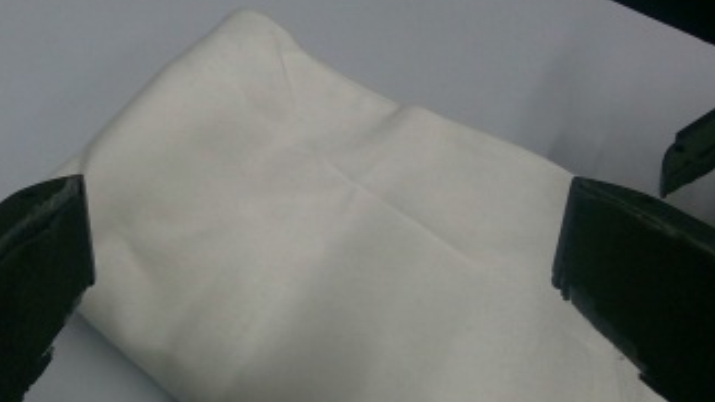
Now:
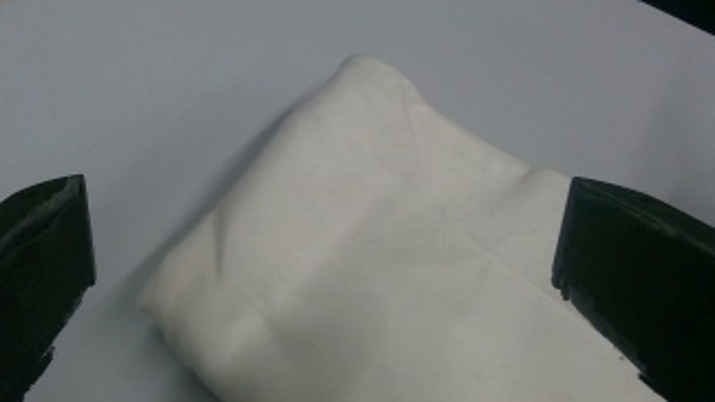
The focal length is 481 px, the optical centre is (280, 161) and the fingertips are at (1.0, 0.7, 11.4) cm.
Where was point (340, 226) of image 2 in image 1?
[210, 160]
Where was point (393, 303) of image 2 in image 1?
[259, 228]
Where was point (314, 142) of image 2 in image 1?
[187, 86]
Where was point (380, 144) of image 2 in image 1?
[253, 87]
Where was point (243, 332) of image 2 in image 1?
[110, 257]
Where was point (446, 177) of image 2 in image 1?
[319, 116]
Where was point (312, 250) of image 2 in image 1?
[180, 182]
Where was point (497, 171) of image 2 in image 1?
[368, 109]
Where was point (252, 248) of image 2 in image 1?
[116, 177]
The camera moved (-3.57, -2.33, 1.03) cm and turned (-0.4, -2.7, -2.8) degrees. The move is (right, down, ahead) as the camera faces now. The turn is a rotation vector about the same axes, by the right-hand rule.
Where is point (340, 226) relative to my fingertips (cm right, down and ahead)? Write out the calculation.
In image 1: (210, 160)
Lens distortion: small
Corrected for the turn = (210, 160) rotated by (0.4, 2.7, 2.8) degrees = (233, 154)
Shift in x = 233 - 340 = -107 px
Pixels from centre = 233 - 280 = -47 px
Depth = (focal length * move right - pixels from centre * move ahead) / shift = (481 * (-3.57) - (-47) * 1.03) / (-107) = (-1717.17 - (-48.41)) / (-107) = -1668.76 / (-107) = 15.6 cm
Right of the camera = (x - centre x) * depth / focal length = (340 - 280) * 15.6 / 481 = 1.9 cm
Down from the camera = (y - centre y) * depth / focal length = (226 - 161) * 15.6 / 481 = 2.1 cm
Offset = (right, down, depth) - fingertips = (1.9, 2.1, 15.6) - (1.0, 0.7, 11.4) = (0.9, 1.4, 4.2) cm
Would the fingertips close on that exact spot? no
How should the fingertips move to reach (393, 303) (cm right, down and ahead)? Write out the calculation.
In image 1: (259, 228)
Lens distortion: small
Corrected for the turn = (259, 228) rotated by (0.4, 2.7, 2.8) degrees = (279, 224)
Shift in x = 279 - 393 = -114 px
Pixels from centre = 279 - 280 = -1 px
Depth = (focal length * move right - pixels from centre * move ahead) / shift = (481 * (-3.57) - (-1) * 1.03) / (-114) = (-1717.17 - (-1.03)) / (-114) = -1716.14 / (-114) = 15.1 cm
Right of the camera = (x - centre x) * depth / focal length = (393 - 280) * 15.1 / 481 = 3.5 cm
Down from the camera = (y - centre y) * depth / focal length = (303 - 161) * 15.1 / 481 = 4.5 cm
Offset = (right, down, depth) - fingertips = (3.5, 4.5, 15.1) - (1.0, 0.7, 11.4) = (2.5, 3.8, 3.7) cm
Would the fingertips close on that exact spot? no
